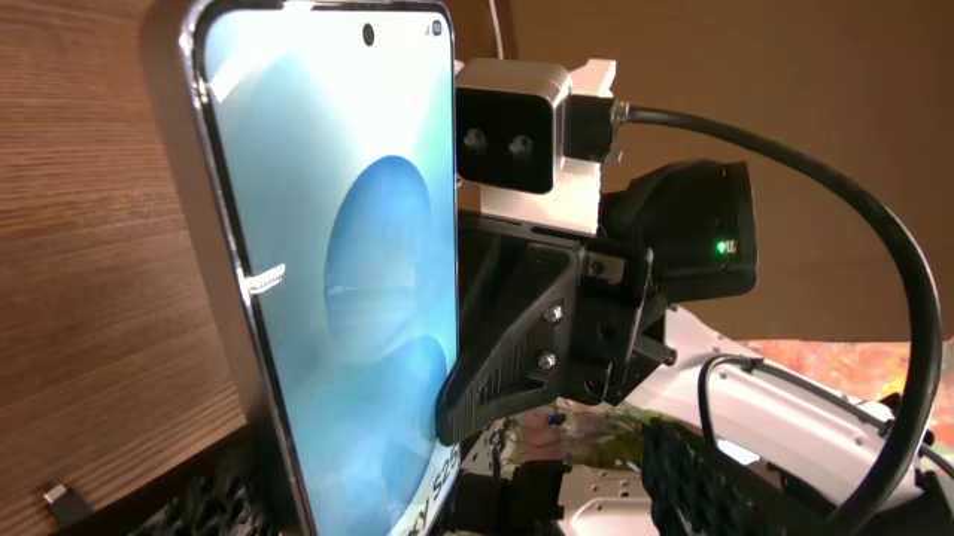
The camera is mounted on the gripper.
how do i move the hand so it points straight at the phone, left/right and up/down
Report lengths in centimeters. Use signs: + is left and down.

[2.4, -6.5]

